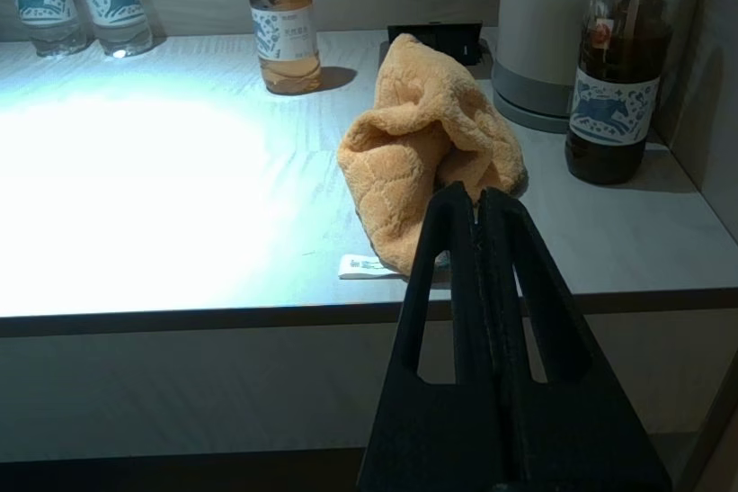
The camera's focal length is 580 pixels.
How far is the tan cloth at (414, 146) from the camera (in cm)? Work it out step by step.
Real size ≈ 13.1 cm
Edges: (352, 197), (481, 93)
Size in the image = √((481 − 352)² + (197 − 93)²) = 166 px
Depth = focal length × real size ÷ size in the image = 580 × 13.1 ÷ 166 = 45.8 cm
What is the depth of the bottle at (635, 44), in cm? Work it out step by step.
Real size ≈ 6.0 cm
Edges: (582, 33), (666, 51)
Size in the image = √((666 − 582)² + (51 − 33)²) = 86 px
Depth = focal length × real size ÷ size in the image = 580 × 6.0 ÷ 86 = 40.5 cm
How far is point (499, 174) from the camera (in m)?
0.449
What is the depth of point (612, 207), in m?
0.456
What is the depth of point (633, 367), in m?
0.433
